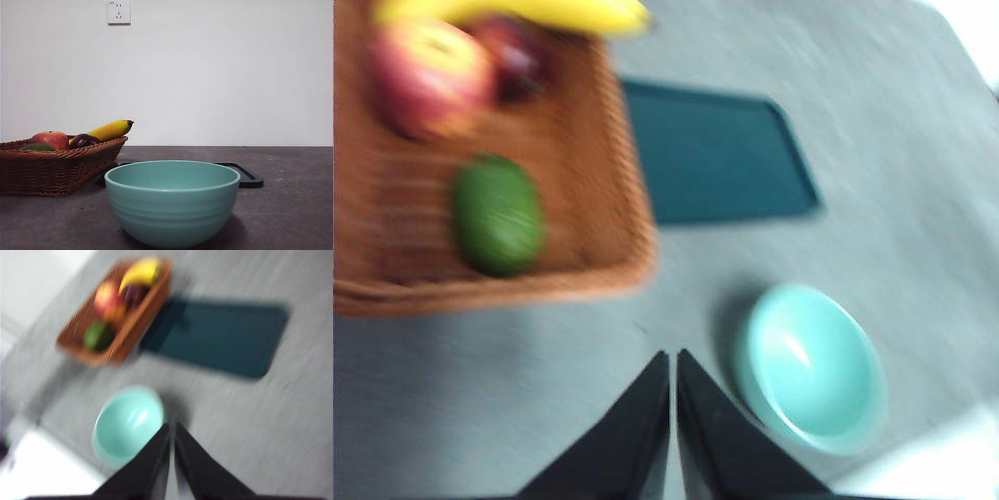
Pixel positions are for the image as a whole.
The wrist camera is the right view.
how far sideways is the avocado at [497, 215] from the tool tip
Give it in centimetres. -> 10.5 cm left
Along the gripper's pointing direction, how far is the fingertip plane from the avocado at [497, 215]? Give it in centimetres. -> Roughly 16.2 cm
